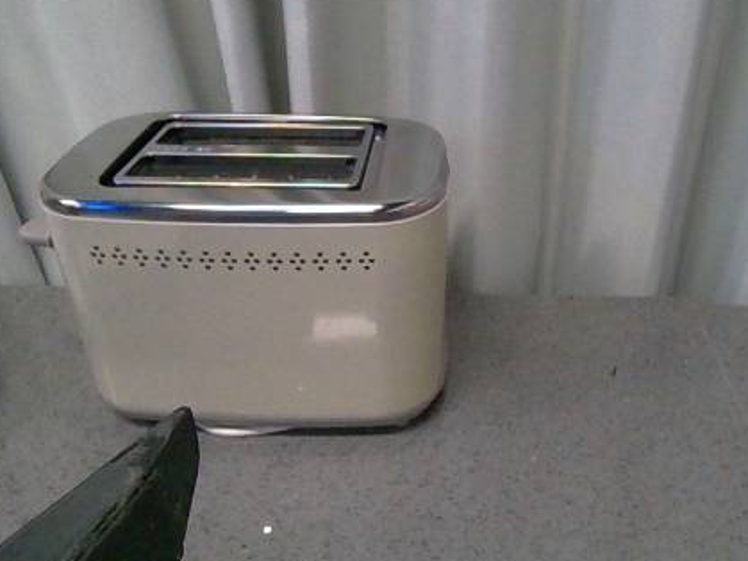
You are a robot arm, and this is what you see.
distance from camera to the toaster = 16.5 inches
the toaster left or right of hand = Left
